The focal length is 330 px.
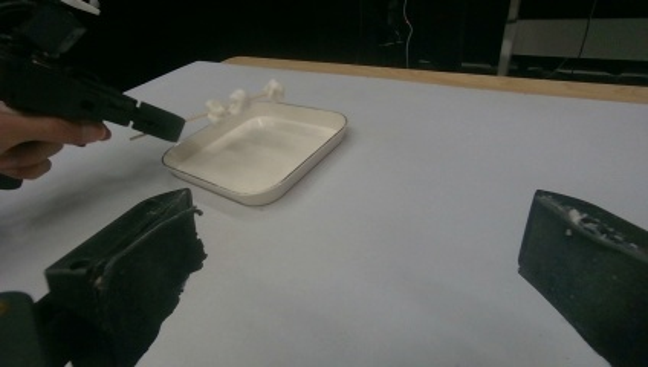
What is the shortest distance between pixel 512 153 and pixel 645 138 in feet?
0.350

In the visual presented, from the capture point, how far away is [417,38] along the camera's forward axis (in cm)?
177.0

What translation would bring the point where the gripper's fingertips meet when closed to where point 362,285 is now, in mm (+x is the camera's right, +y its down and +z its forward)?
(15, 55, 89)

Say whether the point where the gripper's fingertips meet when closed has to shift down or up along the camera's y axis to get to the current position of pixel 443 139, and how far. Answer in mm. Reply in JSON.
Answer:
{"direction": "up", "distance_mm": 48}

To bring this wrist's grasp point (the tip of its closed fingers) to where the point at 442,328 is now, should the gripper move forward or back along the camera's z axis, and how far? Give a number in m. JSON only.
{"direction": "forward", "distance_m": 0.061}

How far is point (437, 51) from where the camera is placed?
1.720 m

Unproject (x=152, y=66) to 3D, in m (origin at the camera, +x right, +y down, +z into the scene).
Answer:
(-0.538, -0.366, 1.036)

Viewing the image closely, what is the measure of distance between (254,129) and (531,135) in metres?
0.286

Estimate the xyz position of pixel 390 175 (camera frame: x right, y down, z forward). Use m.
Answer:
(0.057, -0.007, 0.285)

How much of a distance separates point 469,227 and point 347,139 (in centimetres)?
15.8

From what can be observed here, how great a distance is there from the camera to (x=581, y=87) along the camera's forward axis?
1.276 feet

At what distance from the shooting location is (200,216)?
10.80 inches

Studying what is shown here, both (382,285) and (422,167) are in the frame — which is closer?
(382,285)

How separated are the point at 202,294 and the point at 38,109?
0.184 meters

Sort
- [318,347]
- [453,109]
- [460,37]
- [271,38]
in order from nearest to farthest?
[318,347] → [453,109] → [271,38] → [460,37]

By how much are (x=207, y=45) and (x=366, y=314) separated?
48.83 inches

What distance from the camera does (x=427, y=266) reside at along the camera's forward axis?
0.672 feet

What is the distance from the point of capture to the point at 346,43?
5.112 feet

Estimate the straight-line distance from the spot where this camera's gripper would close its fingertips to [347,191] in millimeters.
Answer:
163

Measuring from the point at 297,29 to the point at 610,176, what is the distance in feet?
4.966

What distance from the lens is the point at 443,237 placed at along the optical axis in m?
0.221

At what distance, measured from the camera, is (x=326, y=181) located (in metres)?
0.291

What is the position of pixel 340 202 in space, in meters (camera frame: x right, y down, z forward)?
(0.013, 0.015, 0.266)

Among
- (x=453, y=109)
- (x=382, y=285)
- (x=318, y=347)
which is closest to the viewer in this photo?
(x=318, y=347)

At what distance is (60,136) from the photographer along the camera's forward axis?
0.838 ft

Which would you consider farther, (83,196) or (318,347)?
(83,196)

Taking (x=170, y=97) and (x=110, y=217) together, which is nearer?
(x=110, y=217)
